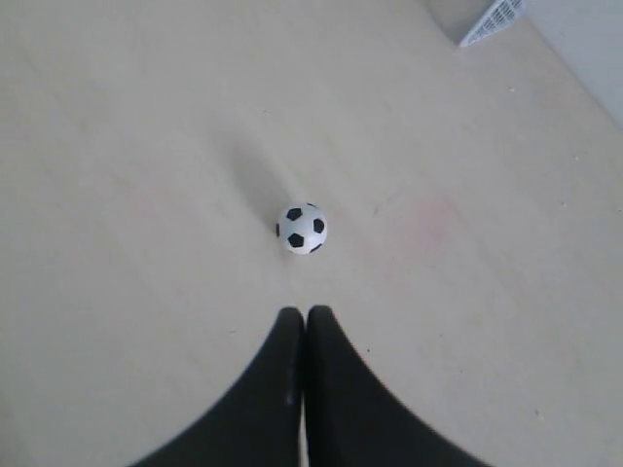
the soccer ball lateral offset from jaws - 0.3 cm to the left
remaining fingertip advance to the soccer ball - 18.9 cm
